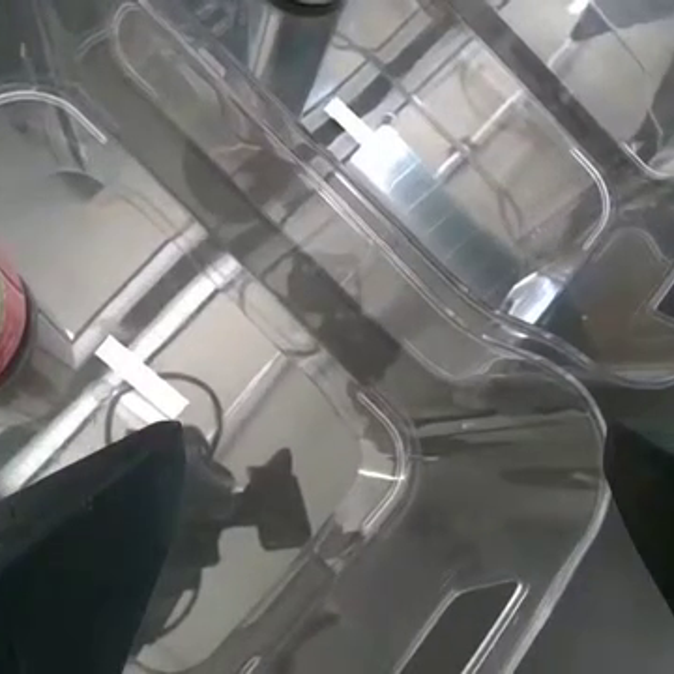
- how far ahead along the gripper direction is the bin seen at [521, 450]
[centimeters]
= 8
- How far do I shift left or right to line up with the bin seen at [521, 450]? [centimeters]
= right by 5
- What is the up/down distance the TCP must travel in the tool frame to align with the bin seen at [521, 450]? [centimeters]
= down by 4
